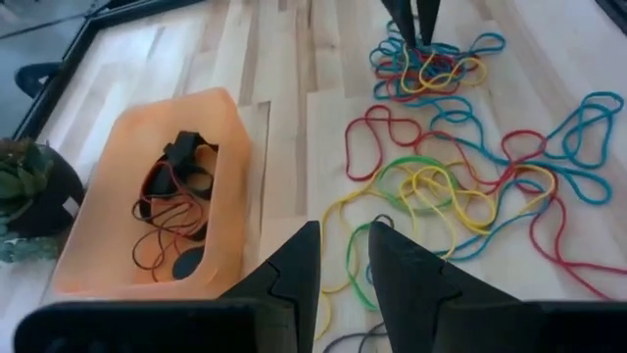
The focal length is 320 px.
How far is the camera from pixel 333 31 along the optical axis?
1.353 feet

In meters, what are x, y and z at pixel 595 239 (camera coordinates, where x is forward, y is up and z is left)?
(0.221, -0.042, -0.196)

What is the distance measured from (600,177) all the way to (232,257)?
294mm

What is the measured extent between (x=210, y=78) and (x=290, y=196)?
0.753 feet

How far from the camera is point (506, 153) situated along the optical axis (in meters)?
0.268

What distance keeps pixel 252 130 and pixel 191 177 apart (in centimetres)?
8.3

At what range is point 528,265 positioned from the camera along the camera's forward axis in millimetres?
223

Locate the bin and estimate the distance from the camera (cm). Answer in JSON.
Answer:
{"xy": [107, 167], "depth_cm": 29.4}

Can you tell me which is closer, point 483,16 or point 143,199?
point 143,199

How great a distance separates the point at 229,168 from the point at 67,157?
0.941 feet

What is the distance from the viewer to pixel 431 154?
28.7cm

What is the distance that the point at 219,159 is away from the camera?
25.9 centimetres

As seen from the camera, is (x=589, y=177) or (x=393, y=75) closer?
(x=589, y=177)

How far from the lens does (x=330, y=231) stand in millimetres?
273

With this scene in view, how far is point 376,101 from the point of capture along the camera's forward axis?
33.4cm

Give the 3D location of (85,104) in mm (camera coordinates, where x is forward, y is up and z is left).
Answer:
(468, 112, 344)

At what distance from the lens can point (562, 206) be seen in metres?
0.236
